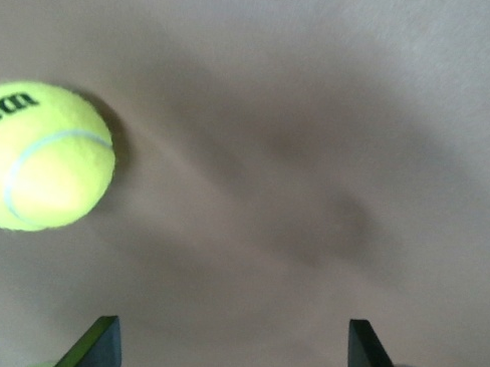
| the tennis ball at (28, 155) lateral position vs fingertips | 3.4 in to the left |
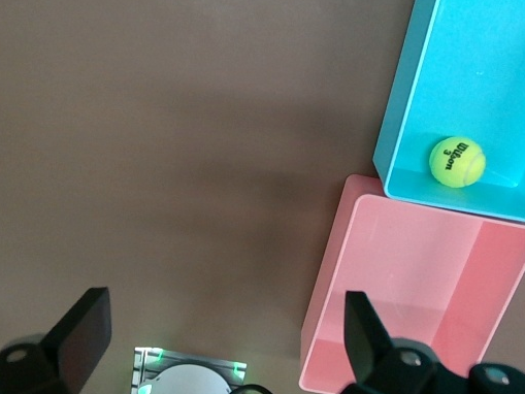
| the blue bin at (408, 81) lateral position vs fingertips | 7.6 in to the right |
